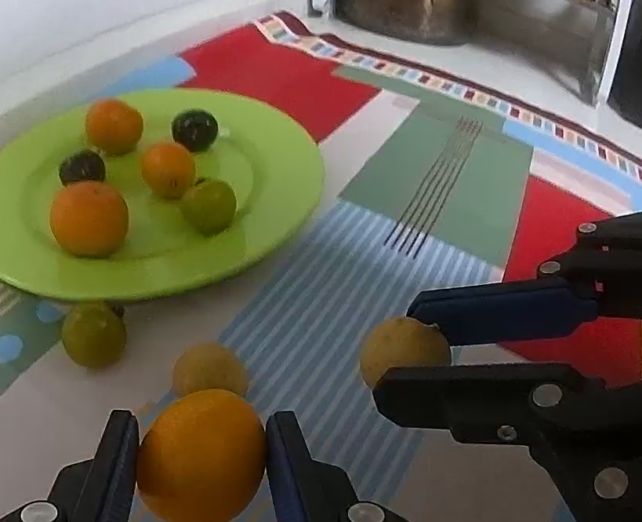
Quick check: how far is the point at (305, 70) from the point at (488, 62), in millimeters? It's about 270 millimetres.
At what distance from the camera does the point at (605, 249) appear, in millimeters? Roughly 140 millimetres.
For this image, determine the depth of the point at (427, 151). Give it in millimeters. 353 millimetres.
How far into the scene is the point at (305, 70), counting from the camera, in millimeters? It's roughly 446 millimetres from the lens.
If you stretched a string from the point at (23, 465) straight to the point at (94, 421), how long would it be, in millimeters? It comes to 35 millimetres.
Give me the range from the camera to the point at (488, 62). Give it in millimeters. That's 560 millimetres.
